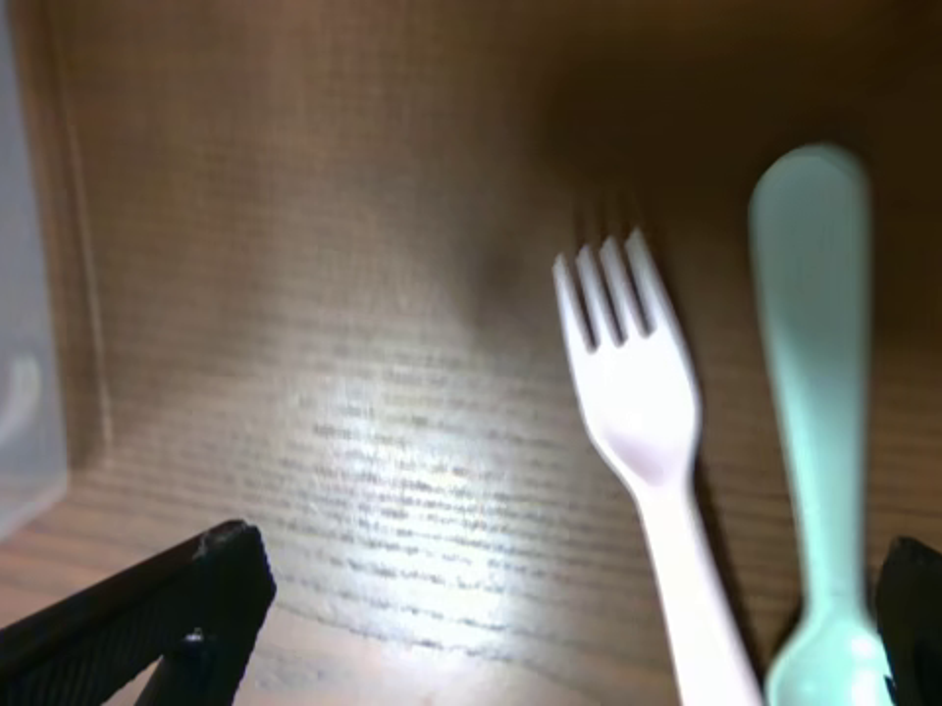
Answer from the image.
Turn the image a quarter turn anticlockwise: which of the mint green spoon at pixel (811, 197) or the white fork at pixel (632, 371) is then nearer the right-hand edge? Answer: The white fork
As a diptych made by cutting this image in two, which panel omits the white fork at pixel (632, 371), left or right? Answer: Left
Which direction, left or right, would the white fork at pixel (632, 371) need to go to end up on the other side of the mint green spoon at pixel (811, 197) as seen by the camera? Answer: Right
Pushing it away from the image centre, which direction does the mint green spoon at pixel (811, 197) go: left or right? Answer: Right
